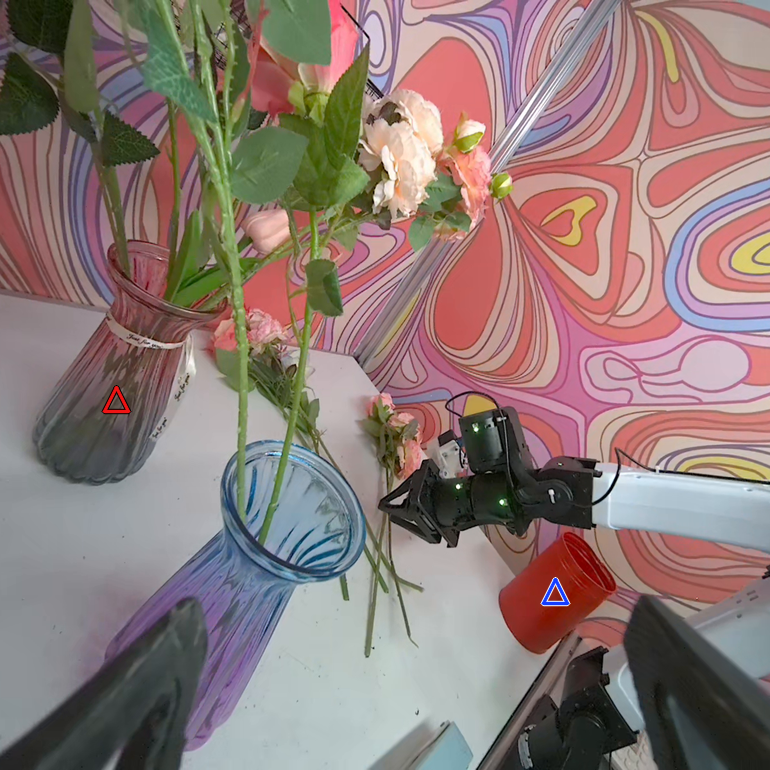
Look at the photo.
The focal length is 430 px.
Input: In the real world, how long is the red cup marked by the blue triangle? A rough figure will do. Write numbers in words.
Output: Nineteen centimetres.
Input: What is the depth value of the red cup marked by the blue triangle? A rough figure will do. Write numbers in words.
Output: Sixty-five centimetres.
